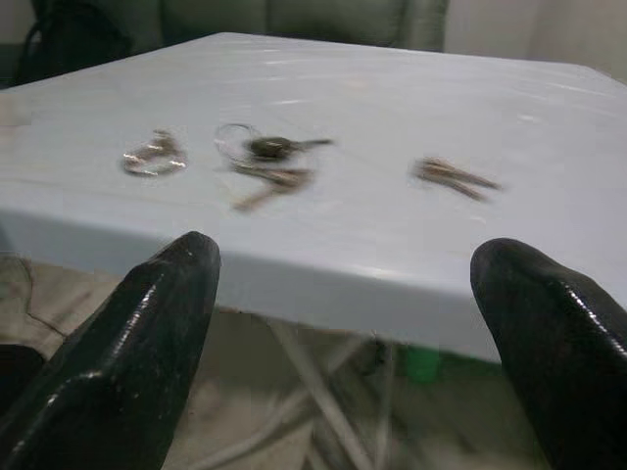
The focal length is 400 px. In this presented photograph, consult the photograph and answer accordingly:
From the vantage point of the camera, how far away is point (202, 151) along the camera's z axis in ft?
0.934

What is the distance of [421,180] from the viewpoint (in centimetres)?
25.9

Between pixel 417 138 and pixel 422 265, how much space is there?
0.171 metres

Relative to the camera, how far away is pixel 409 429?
864 millimetres

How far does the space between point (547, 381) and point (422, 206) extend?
169mm

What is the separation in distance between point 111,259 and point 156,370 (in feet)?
0.595

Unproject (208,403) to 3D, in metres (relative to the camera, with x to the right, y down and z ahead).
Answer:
(-0.236, 0.396, 0.913)

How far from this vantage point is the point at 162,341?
2.63 inches

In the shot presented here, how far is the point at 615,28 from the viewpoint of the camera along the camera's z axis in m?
0.907

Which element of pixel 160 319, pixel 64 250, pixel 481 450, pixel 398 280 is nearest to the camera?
pixel 160 319

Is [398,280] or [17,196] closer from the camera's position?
[398,280]

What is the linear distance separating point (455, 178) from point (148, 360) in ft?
0.791

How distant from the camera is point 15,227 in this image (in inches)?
9.23

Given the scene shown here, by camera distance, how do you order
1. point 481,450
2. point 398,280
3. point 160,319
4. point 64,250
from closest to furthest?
point 160,319 < point 398,280 < point 64,250 < point 481,450

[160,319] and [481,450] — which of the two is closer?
[160,319]

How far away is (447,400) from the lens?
92.3 centimetres

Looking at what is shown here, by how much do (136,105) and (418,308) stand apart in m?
0.339

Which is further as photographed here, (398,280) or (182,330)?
(398,280)

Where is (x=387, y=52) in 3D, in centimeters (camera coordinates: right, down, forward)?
(14.0, -32.8, 72.8)

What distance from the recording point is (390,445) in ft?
2.743

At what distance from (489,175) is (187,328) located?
0.247 meters

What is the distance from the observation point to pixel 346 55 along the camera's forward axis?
27.55 inches

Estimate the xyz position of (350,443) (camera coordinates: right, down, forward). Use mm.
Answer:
(58, 315, 592)
